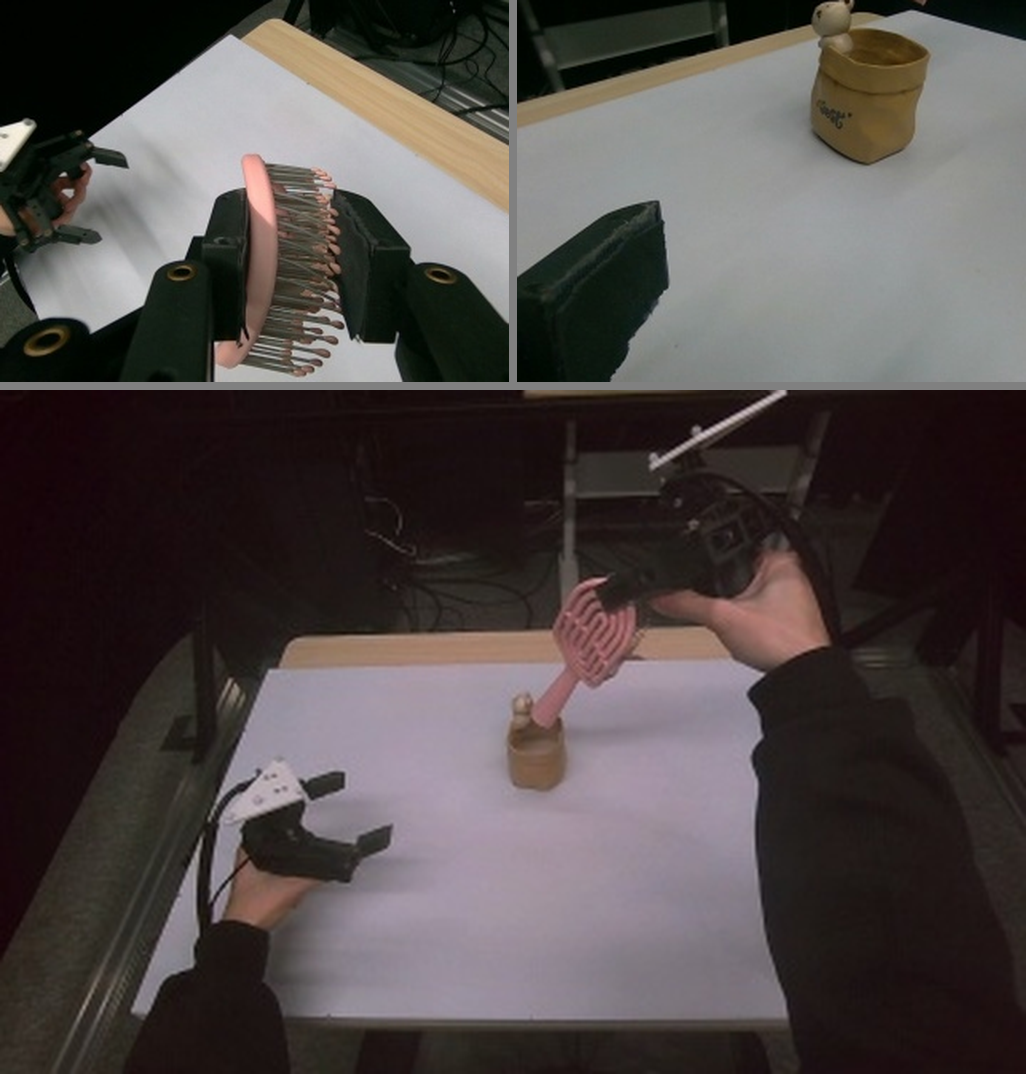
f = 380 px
Where along the depth axis is the point at <686, 212>, counting from the camera? Roughly is fine. Answer in a sentence.
Seen from the camera, the point at <686, 212> lies at a depth of 25 cm.

Where along the depth axis is the point at <593, 16>, counting from the camera? Roughly is fine. Answer in a sentence.
Seen from the camera, the point at <593, 16> lies at a depth of 155 cm.

Where along the depth axis is the pouch seen at <868, 99>, counting from the camera? Roughly is fine. Answer in a sentence.
Seen from the camera, the pouch seen at <868, 99> lies at a depth of 25 cm.

Where along the depth axis is the point at <929, 374>, counting from the camera? Roughly is fine. Answer in a sentence.
Seen from the camera, the point at <929, 374> lies at a depth of 17 cm.

Where along the depth axis is the point at <1016, 138>, counting from the camera? Roughly is fine. Answer in a sentence.
Seen from the camera, the point at <1016, 138> lies at a depth of 31 cm.

Where along the depth axis is the point at <991, 60>, counting from the camera? Roughly is fine. Answer in a sentence.
Seen from the camera, the point at <991, 60> lies at a depth of 45 cm.

Depth to the point at <825, 39>, please. Roughly is fine. Answer in a sentence.
The distance between the lens and the point at <825, 39> is 26 cm.

Is the point at <614, 9> more than 110 cm from where the picture was taken?
yes

